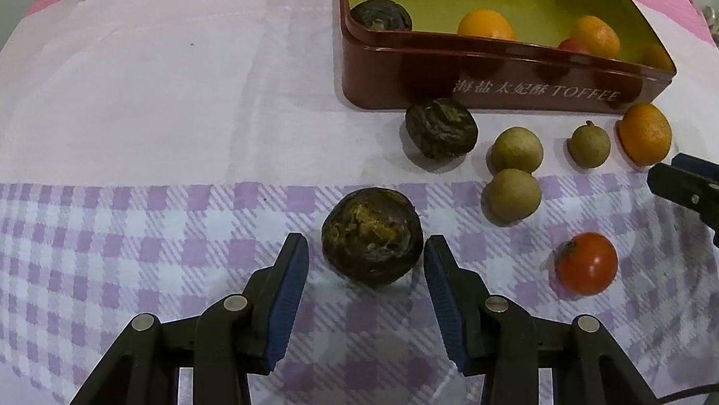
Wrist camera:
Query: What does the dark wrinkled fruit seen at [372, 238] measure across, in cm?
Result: About 3.9 cm
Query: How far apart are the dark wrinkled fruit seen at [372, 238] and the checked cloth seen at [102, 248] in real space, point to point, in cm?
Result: About 13.9 cm
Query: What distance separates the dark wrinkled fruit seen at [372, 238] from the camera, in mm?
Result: About 111 mm
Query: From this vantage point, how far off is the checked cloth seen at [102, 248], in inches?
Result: About 4.7 in
